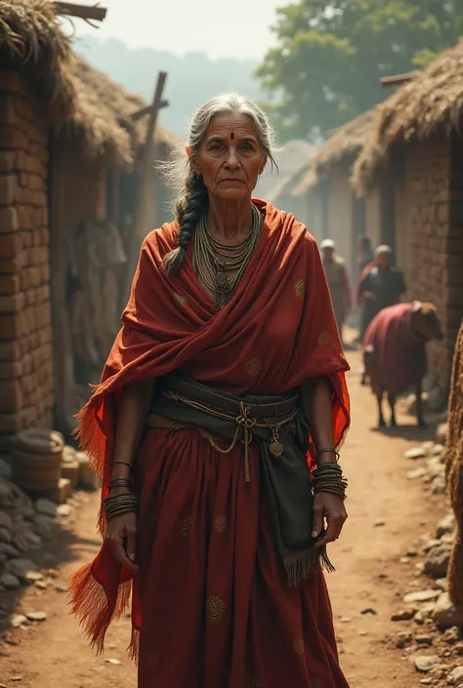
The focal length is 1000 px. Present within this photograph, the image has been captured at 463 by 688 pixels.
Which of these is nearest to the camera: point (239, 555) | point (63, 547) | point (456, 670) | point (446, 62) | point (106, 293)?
point (239, 555)

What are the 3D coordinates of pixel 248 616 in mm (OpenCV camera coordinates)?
(48, 759, 2791)

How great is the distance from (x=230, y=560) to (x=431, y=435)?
20.4 ft

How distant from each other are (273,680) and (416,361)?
21.6 ft

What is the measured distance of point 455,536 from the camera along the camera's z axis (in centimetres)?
437

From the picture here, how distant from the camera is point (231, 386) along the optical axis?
2879mm

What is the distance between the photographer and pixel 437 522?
6156mm

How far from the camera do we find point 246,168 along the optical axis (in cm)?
290

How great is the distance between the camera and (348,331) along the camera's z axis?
731 inches

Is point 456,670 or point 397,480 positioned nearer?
point 456,670

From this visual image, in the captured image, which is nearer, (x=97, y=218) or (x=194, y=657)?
(x=194, y=657)

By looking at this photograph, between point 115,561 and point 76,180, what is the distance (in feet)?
25.6

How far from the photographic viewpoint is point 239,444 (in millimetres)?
2873

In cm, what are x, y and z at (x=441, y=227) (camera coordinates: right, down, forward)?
(200, -110, 952)

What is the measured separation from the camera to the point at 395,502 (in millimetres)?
6777

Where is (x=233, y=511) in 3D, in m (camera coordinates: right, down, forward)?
(0.01, 0.47, 2.83)

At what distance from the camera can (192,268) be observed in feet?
9.70

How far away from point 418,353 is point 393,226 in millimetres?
6168

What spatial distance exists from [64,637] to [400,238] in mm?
9537

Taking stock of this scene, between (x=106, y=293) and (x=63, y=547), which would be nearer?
(x=63, y=547)

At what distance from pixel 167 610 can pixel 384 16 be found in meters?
34.4

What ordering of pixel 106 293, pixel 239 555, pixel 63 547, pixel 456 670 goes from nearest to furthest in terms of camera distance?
pixel 239 555
pixel 456 670
pixel 63 547
pixel 106 293

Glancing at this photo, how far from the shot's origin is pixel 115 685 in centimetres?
405
